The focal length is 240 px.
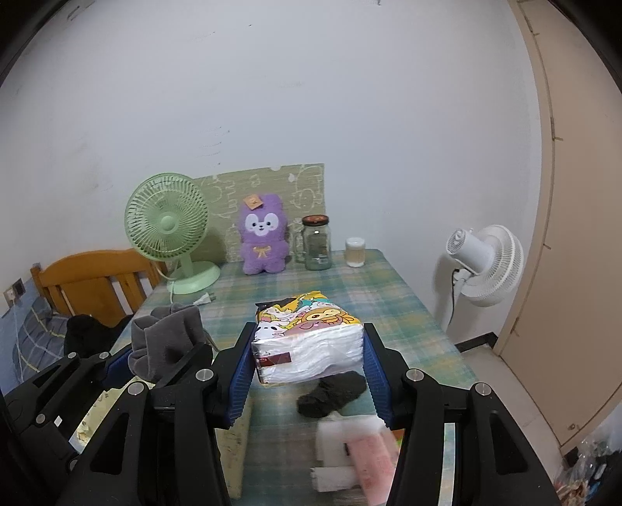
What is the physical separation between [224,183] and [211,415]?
692mm

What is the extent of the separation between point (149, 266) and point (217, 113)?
53.9cm

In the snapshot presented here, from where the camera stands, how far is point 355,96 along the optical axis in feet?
1.851

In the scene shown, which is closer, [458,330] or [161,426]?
[161,426]

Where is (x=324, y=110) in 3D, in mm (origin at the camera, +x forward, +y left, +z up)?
(580, -44, 450)

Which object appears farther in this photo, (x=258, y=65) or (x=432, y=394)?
(x=258, y=65)

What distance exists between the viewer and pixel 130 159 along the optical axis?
0.558m

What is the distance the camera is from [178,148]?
22.73 inches

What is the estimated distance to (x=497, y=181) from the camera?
706 millimetres

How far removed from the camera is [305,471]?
210 mm

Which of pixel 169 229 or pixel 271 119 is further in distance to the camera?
pixel 271 119

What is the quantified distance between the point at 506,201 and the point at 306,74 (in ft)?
3.046

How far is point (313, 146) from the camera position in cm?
62.8

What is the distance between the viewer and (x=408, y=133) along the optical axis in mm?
624

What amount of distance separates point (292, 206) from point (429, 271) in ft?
1.894

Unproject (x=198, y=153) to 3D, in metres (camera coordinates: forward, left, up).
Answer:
(0.596, 0.325, 0.336)

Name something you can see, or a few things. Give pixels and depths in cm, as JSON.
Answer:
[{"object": "white floor fan", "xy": [485, 265], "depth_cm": 62.3}, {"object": "green desk fan", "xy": [171, 234], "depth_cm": 48.5}, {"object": "cartoon-printed tissue pack", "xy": [307, 339], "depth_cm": 10.2}, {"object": "dark sock", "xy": [330, 393], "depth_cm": 27.7}, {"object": "pink packet", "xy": [373, 462], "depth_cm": 18.9}, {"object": "purple plush toy", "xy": [262, 238], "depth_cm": 63.2}]

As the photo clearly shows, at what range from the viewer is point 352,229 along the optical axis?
2.469 ft
